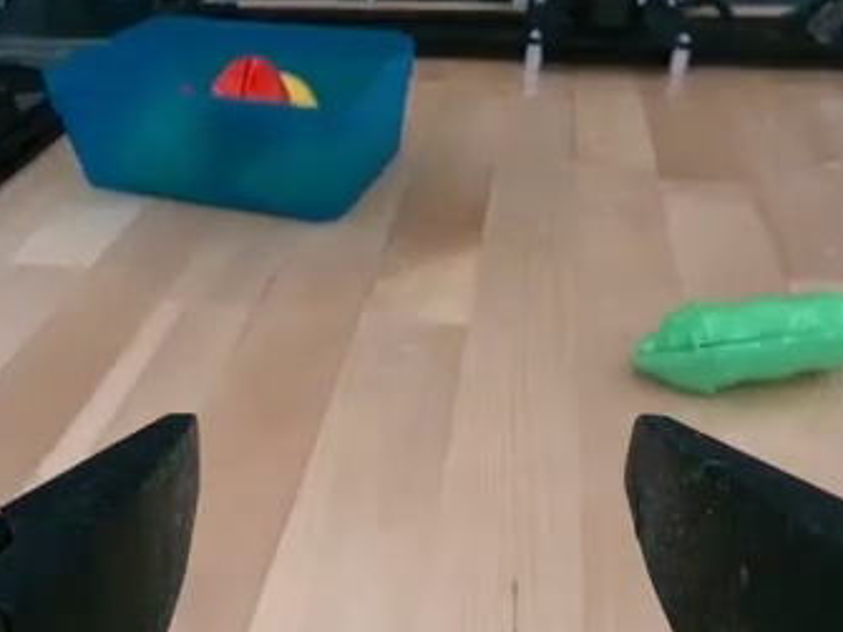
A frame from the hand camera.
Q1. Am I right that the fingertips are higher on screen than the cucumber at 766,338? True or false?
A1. False

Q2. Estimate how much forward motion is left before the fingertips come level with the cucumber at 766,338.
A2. Roughly 18.0 centimetres

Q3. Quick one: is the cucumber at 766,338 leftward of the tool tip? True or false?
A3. False

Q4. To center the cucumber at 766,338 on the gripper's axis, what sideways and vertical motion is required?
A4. 14.4 centimetres right, 5.6 centimetres down

